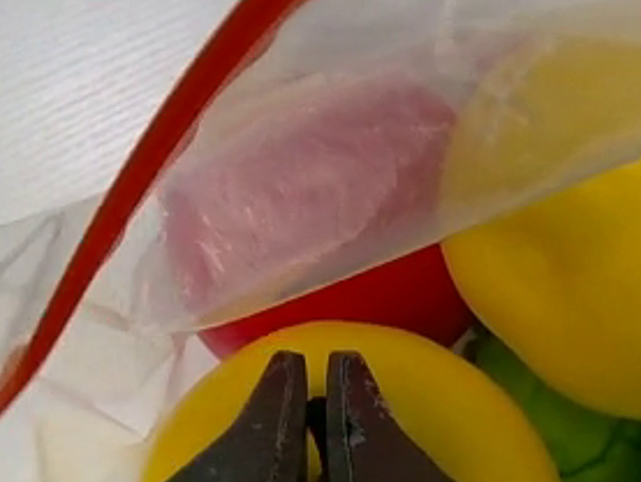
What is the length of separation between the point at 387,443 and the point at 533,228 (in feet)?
0.23

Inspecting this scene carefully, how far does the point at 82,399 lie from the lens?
274 millimetres

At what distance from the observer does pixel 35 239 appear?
0.29m

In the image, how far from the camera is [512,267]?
16.5 centimetres

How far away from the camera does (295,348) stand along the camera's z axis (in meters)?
0.15

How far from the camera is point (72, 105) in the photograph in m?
0.30

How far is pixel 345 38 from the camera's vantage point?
11.20 inches

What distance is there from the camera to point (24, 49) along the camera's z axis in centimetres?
30.2

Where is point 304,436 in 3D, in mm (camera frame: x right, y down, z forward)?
(-2, 23, 108)

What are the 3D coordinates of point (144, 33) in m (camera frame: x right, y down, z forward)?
(-0.058, -0.068, 0.300)

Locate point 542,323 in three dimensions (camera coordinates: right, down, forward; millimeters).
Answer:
(41, 15, 165)

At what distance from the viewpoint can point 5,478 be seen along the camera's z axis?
0.886 feet

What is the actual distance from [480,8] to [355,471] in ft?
0.67

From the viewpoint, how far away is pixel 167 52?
0.30m
